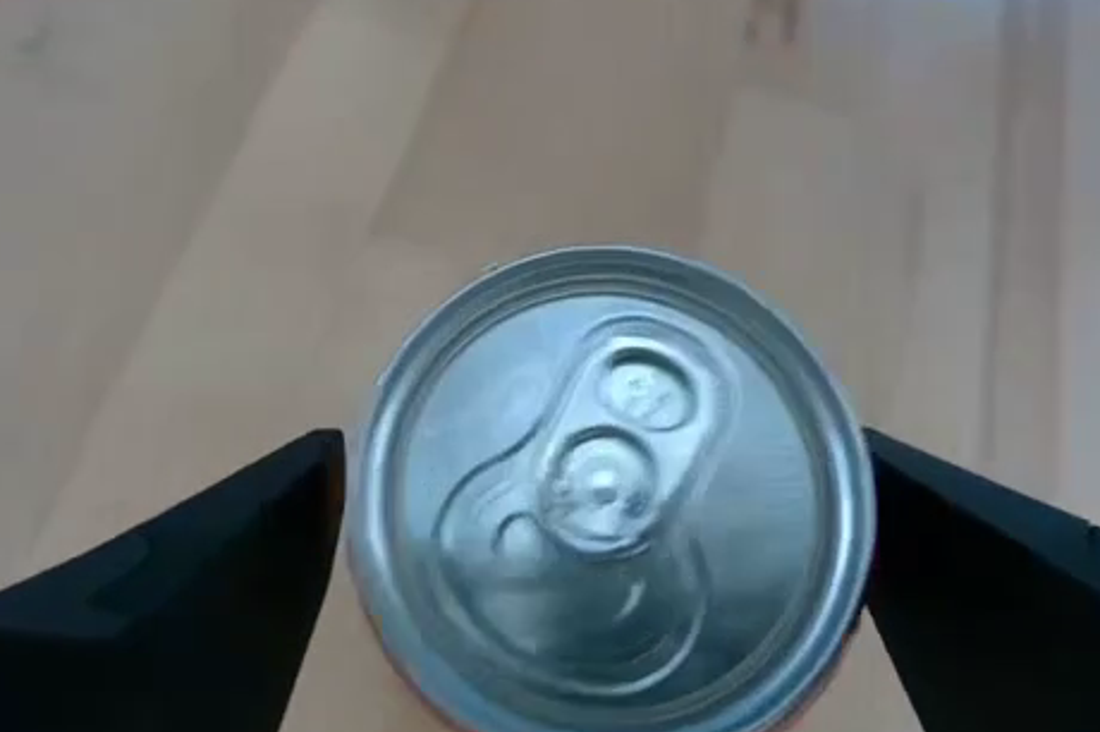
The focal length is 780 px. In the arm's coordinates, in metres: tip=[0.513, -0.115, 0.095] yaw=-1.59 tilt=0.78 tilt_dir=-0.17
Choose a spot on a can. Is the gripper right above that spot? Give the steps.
Can: pixel (610, 486)
Going straight down, the gripper lands at: (576, 462)
Gap right in the image ≈ -0.001 m
Gap up in the image ≈ -0.008 m
Image right, in the arm's axes = (cos(yaw), sin(yaw)) = (cos(-1.59), sin(-1.59)) = (-0.019, -1.000)
Image up, in the arm's axes = (-sin(yaw), cos(yaw)) = (1.000, -0.019)
Move = gap right × image right + gap up × image up = -0.001 × (-0.019, -1.000) + (-0.008) × (1.000, -0.019) = (-0.008, 0.001) m
New position = tip + move = (0.513, -0.115) + (-0.008, 0.001) = (0.505, -0.114) m
Length of the move = √((-0.008)² + 0.001²) = 0.008 m
Lined up (within 0.02 m)? 0.008 < 0.02, so yes
